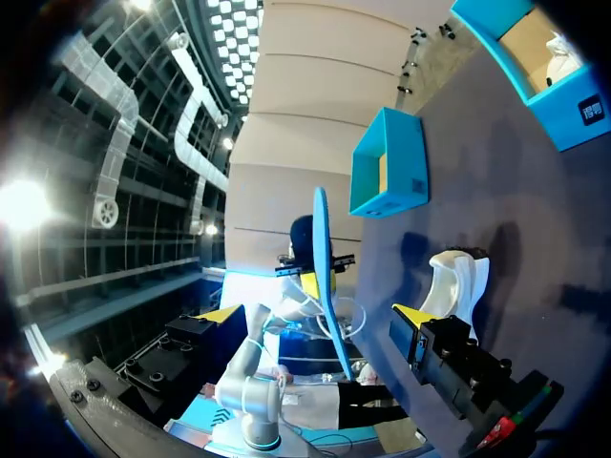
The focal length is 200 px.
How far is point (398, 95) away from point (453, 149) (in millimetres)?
2327

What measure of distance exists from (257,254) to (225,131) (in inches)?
217.70

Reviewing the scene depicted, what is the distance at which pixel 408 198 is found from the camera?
51.4 cm

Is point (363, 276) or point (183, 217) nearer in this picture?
point (363, 276)

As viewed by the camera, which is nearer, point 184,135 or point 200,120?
point 184,135

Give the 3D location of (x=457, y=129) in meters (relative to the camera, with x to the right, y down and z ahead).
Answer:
(0.349, -0.265, 0.364)

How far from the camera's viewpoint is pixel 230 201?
1927 millimetres

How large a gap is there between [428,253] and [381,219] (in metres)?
0.364

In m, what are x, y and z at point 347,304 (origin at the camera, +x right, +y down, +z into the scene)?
(0.324, 0.810, 2.215)

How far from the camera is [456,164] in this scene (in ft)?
1.267

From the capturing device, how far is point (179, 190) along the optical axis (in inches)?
182.03

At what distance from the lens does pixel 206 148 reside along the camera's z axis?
5.219 metres

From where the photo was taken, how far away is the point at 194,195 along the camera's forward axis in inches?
200.73

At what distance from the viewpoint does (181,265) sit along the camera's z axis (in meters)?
5.137

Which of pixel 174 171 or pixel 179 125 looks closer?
pixel 179 125

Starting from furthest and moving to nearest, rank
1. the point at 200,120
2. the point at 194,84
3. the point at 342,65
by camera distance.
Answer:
the point at 200,120 → the point at 194,84 → the point at 342,65

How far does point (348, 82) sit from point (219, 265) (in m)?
6.842

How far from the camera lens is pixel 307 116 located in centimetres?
209.6

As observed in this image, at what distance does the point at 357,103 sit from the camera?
2.031 metres

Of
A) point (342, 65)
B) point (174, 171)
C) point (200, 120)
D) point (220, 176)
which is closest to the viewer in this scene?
point (342, 65)

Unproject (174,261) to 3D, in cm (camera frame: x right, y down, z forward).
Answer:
(-423.0, 79.4, 474.5)

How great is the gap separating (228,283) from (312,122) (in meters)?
2.003

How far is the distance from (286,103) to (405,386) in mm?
2598
